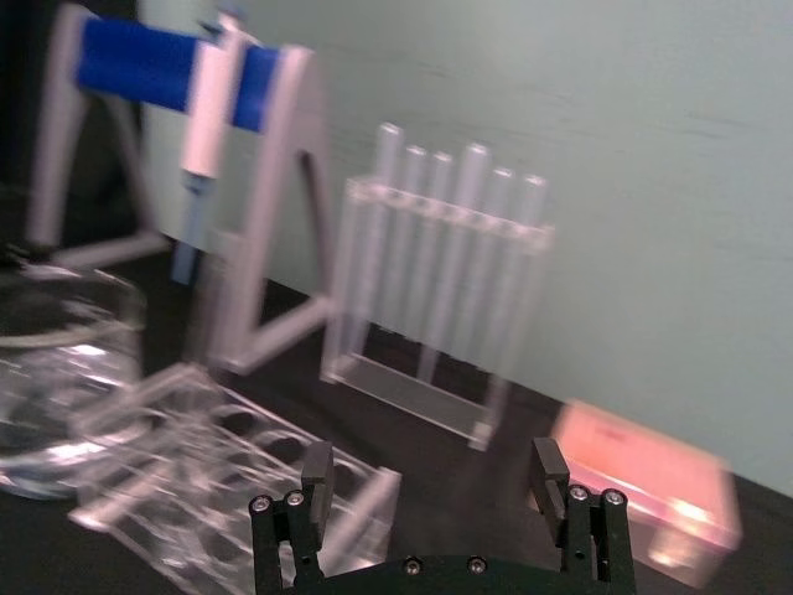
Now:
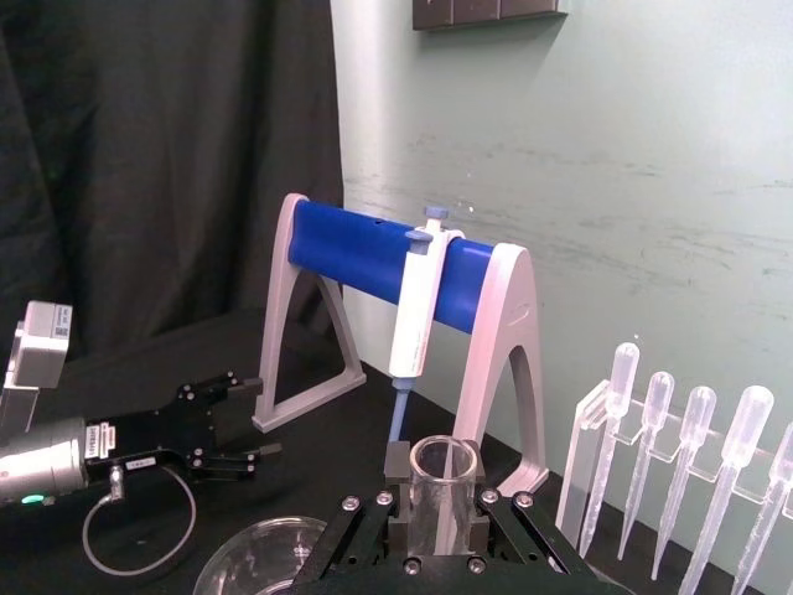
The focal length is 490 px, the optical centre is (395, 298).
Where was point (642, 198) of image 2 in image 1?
[432, 97]
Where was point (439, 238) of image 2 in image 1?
[236, 37]
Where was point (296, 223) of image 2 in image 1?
[83, 42]
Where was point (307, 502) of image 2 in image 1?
hidden
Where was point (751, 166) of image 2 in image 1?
[510, 72]
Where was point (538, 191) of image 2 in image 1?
[346, 87]
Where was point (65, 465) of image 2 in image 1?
out of view
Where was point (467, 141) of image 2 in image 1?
[282, 33]
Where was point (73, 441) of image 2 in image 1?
out of view
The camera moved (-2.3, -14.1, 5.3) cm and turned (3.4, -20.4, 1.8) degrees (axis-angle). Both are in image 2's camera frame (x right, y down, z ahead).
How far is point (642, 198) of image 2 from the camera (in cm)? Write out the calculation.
Same point in image 1: (432, 97)
Lens distortion: small
Corrected for the turn = (432, 97) rotated by (-3.4, 20.4, -1.8) degrees = (611, 109)
Shift in y = 109 - 198 = -89 px
Pixels from centre = 109 - 298 = -189 px
Depth = (focal length × move down - pixels from centre × move ahead) / shift = (490 × (-14.1) - (-189) × 5.3) / (-89) = (-6909 - (-1001.7)) / (-89) = -5907.3 / (-89) = 66.4 cm
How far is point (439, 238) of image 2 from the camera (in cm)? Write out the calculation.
Same point in image 1: (236, 37)
Lens distortion: small
Corrected for the turn = (236, 37) rotated by (-3.4, 20.4, -1.8) degrees = (411, 87)
Shift in y = 87 - 238 = -151 px
Pixels from centre = 87 - 298 = -211 px
Depth = (focal length × move down - pixels from centre × move ahead) / shift = (490 × (-14.1) - (-211) × 5.3) / (-151) = (-6909 - (-1118.3)) / (-151) = -5790.7 / (-151) = 38.3 cm
